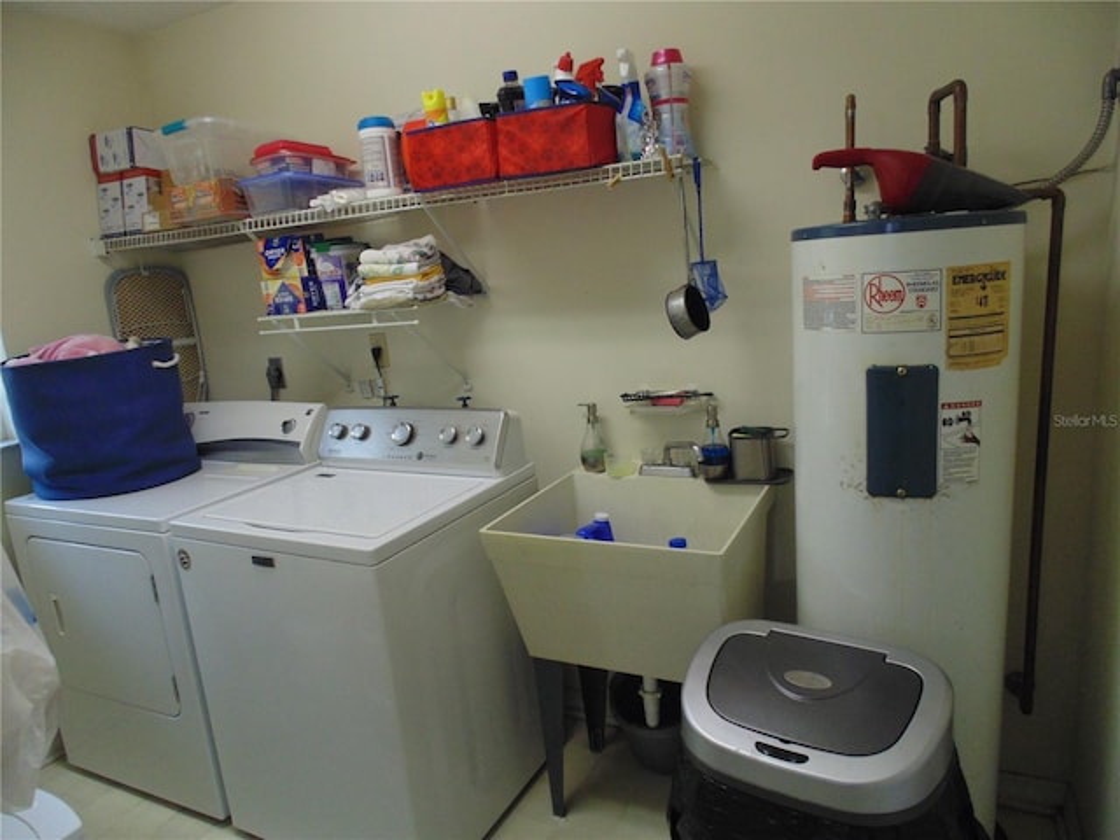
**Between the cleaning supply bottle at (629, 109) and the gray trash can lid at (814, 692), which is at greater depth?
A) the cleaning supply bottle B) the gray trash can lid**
A) the cleaning supply bottle

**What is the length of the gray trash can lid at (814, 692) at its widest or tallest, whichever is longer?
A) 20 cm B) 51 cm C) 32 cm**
C) 32 cm

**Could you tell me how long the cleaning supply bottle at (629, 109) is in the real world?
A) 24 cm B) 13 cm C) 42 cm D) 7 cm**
A) 24 cm

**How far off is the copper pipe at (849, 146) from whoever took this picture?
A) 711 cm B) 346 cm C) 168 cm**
C) 168 cm

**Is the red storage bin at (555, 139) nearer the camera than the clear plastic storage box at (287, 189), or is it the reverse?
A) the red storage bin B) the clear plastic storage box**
A) the red storage bin

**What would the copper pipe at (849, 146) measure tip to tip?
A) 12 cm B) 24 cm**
B) 24 cm

